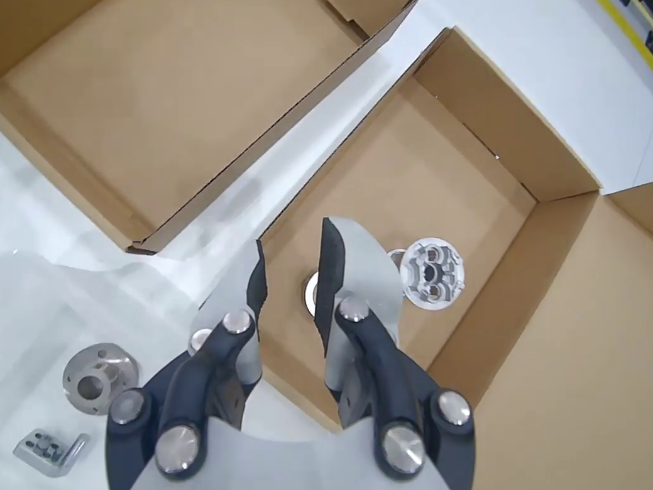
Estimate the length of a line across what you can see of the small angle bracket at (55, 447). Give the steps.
Actual size ≈ 4.1 cm
Edge pixels: (31, 432), (75, 461)
Size in the image = √((75 − 31)² + (461 − 432)²) = 53 px
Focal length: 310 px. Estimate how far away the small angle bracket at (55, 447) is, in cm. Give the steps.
Depth = focal length × actual size / size in the image = 310 × 4.1 / 53 = 24.0 cm
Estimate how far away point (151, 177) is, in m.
0.26
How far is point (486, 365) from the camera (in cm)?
24.6
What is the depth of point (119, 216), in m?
0.22
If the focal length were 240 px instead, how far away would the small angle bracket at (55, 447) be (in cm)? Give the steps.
Depth = focal length × actual size / size in the image = 240 × 4.1 / 53 = 18.6 cm
